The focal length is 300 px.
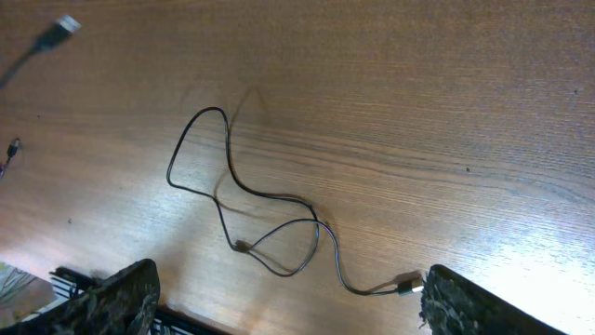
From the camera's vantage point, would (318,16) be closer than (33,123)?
Yes

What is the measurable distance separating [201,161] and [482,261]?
34.5 centimetres

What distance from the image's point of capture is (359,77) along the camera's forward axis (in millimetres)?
292

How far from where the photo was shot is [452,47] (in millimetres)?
254

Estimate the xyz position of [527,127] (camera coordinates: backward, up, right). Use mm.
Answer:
(-250, 33, 195)

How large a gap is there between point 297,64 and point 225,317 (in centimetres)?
40.5

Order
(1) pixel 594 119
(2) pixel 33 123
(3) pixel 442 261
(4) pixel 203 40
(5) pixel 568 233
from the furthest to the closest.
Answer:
(2) pixel 33 123 > (4) pixel 203 40 > (3) pixel 442 261 > (5) pixel 568 233 > (1) pixel 594 119

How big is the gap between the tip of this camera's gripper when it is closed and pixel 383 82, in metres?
0.236

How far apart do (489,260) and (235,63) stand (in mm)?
334

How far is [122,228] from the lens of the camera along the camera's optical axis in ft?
1.708

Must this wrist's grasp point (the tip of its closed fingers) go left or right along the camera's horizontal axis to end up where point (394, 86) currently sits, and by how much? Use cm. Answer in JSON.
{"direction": "right", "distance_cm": 9.4}

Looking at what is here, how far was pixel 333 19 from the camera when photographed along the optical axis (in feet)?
0.935

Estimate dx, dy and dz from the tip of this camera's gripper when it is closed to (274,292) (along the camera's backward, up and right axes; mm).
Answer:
(-328, -142, -28)

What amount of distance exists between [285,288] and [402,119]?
27.2 cm

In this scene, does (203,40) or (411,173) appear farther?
(203,40)

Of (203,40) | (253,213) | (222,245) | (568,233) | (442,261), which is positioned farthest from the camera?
(222,245)

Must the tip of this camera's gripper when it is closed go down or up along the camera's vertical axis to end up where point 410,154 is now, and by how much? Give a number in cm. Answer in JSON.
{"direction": "up", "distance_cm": 4.7}

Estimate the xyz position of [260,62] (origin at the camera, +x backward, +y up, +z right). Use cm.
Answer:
(-32.7, 11.2, -3.7)

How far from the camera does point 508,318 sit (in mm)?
61

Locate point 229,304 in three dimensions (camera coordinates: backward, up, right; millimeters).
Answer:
(-470, -216, -103)

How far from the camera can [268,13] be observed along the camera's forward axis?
308 millimetres

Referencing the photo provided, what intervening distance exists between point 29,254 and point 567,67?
99.5 centimetres

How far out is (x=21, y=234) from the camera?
685mm

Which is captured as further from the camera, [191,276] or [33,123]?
[33,123]

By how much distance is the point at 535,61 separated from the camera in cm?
23.5

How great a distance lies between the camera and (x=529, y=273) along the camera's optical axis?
283 mm

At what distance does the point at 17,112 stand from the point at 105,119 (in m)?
0.235
